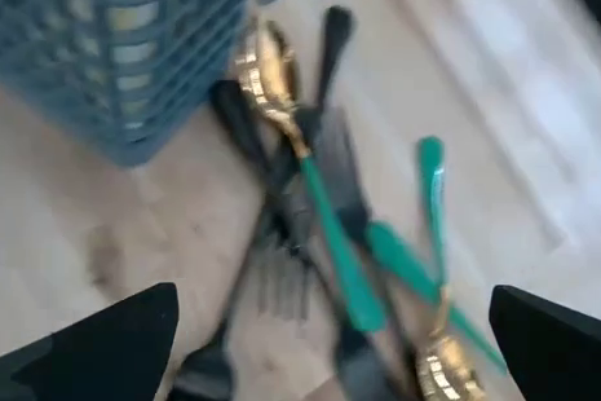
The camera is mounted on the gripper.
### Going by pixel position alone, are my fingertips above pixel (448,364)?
yes

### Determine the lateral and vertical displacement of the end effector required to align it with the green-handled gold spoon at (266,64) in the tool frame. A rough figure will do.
3cm left; 6cm up

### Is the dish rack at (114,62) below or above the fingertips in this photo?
above

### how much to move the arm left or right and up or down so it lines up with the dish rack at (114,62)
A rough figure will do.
7cm left; 6cm up

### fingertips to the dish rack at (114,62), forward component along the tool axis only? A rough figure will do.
4cm

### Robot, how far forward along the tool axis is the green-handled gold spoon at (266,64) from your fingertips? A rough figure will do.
14cm

